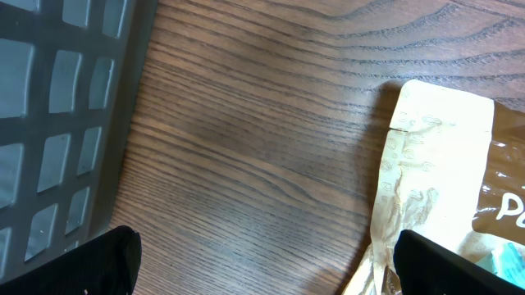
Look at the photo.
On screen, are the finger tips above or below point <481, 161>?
below
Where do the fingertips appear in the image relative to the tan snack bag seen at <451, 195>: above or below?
below
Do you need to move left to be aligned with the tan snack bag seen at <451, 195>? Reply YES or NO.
NO
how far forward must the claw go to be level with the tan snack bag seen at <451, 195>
approximately 0.029 meters
